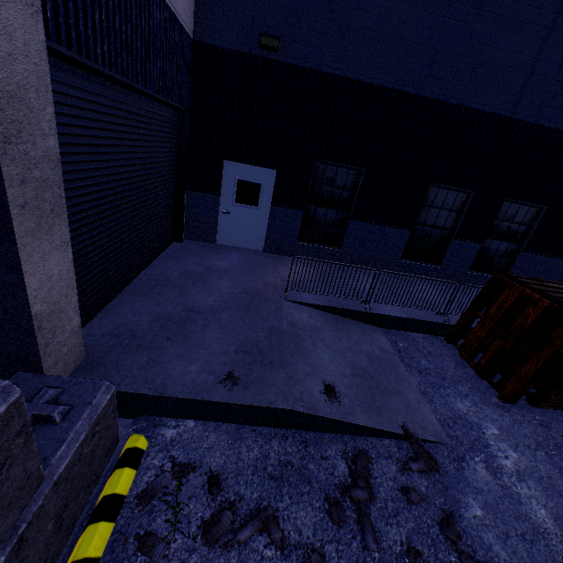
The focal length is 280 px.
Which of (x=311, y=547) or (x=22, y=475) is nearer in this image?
(x=22, y=475)

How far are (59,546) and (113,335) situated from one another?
98.2 inches

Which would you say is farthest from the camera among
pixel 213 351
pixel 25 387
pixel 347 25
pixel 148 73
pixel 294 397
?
pixel 347 25

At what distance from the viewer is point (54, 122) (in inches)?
104

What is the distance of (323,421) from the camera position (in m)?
3.81

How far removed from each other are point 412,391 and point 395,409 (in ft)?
2.62

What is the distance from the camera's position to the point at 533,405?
523 cm

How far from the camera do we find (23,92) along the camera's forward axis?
2.28 metres

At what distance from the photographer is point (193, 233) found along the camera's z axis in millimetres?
8719

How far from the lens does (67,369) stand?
3.45m

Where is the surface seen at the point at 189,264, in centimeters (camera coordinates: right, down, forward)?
(-234, -44, 717)

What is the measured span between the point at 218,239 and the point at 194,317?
14.1 ft

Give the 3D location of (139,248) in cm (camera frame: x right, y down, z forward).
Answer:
(-302, -70, 599)

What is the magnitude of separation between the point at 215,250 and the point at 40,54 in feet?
20.1

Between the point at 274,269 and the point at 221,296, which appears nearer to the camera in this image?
the point at 221,296

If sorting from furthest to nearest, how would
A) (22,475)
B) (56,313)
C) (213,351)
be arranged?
(213,351)
(56,313)
(22,475)

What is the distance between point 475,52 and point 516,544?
9773mm

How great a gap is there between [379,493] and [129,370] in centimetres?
345

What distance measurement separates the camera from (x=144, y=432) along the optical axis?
135 inches

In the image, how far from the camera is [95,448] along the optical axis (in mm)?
2732

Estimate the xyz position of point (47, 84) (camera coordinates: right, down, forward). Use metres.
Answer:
(-2.08, -1.75, 2.51)

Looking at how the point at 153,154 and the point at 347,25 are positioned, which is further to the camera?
the point at 347,25

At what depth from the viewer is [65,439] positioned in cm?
235
